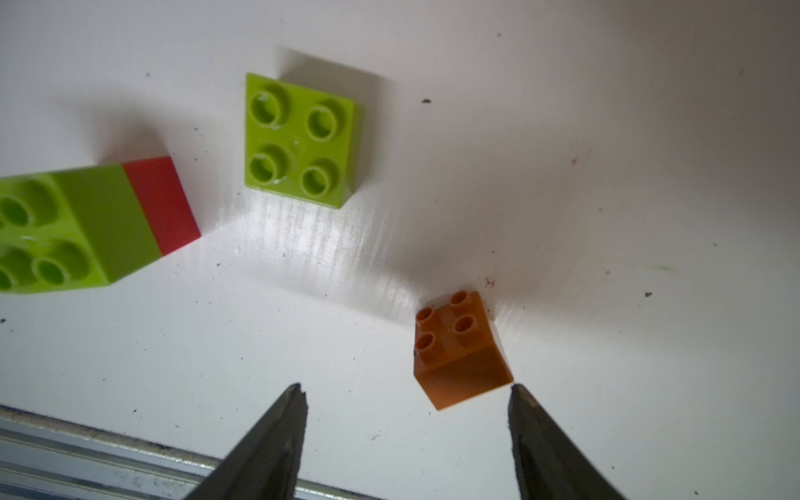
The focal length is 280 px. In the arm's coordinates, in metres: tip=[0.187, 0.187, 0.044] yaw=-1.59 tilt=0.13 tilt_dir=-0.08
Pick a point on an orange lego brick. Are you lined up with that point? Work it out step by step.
Orange lego brick: pixel (461, 351)
Going straight down, the gripper lands at: (405, 330)
Error right in the picture ~ 0.019 m
Error up in the picture ~ 0.014 m, after correcting for the viewing angle (in raw pixels, the point is below the landing spot)
Picture right, in the arm's axes = (cos(yaw), sin(yaw)) = (cos(-1.59), sin(-1.59)) = (-0.019, -1.000)
Picture up, in the arm's axes = (-sin(yaw), cos(yaw)) = (1.000, -0.019)
Move = error right * picture right + error up * picture up = 0.019 * (-0.019, -1.000) + 0.014 * (1.000, -0.019) = (0.014, -0.019) m
New position = tip + move = (0.187, 0.187) + (0.014, -0.019) = (0.201, 0.168) m
Length of the move = sqrt(0.014**2 + (-0.019)**2) = 0.024 m
Lined up (within 0.02 m)? 0.024 >= 0.02, so no
